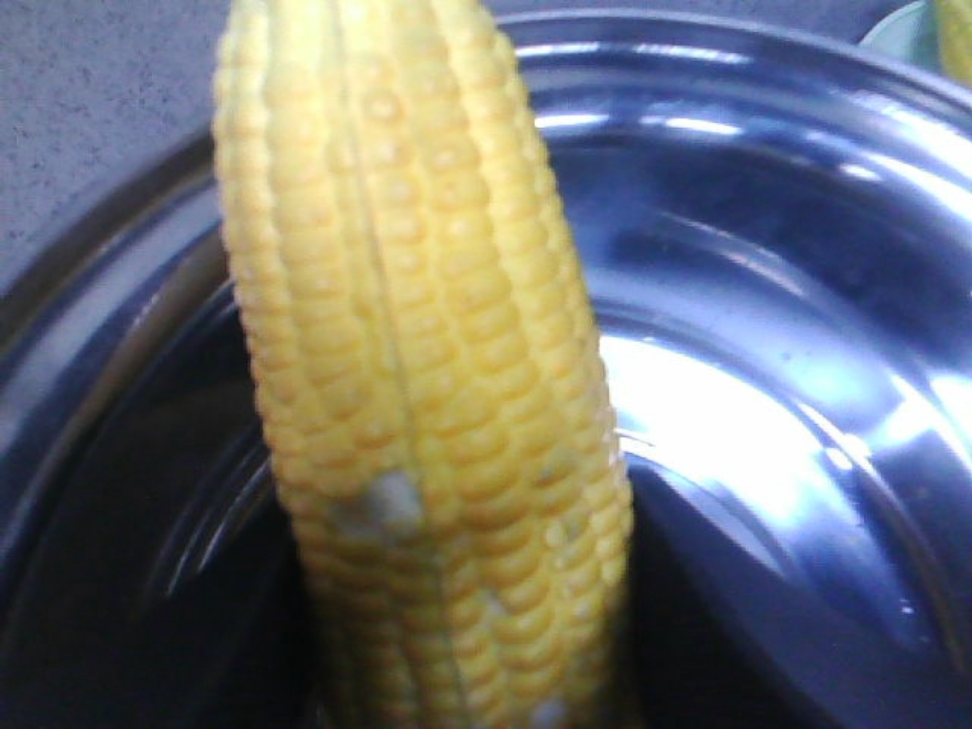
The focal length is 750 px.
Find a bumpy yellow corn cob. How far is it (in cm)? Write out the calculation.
Pixel: (433, 406)
Opposite edges: (258, 398), (595, 326)
Apparent size = √((595 − 258)² + (398 − 326)²) = 345 px
Real size ≈ 4.2 cm
Distance from the camera = focal length × real size / apparent size = 750 × 4.2 / 345 = 9.1 cm
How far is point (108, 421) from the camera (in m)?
0.120
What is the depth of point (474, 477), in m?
0.089
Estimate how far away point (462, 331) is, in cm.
9.3
